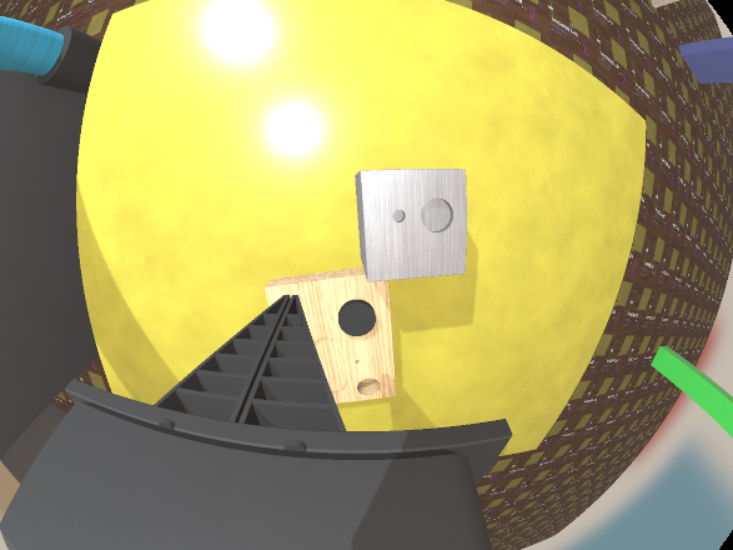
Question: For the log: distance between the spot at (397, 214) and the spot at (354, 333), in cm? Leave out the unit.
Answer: 11.3

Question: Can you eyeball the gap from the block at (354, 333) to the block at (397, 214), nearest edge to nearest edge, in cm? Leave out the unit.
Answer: 0.9

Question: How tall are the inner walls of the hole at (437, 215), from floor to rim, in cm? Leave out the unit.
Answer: 0.6

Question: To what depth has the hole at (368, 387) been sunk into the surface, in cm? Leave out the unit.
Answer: 2.2

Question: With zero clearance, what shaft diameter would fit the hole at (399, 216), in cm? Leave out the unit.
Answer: 0.8

